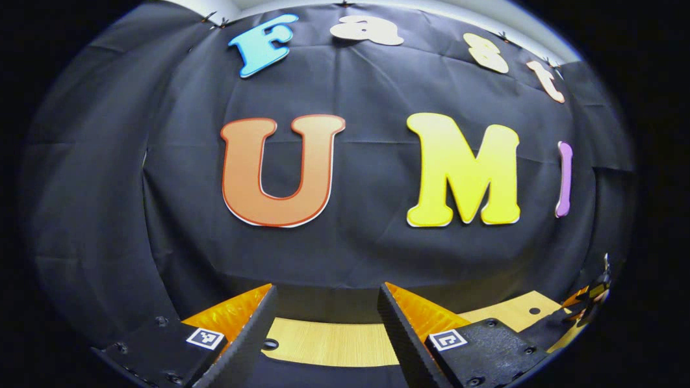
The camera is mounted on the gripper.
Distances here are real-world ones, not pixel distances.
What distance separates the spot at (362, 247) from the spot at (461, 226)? About 245 mm.
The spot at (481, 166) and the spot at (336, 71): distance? About 443 mm.
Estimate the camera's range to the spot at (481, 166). About 430 mm.
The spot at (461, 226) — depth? About 436 mm.
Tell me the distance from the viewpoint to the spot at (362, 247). About 441 mm.
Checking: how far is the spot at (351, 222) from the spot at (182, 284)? About 538 mm.
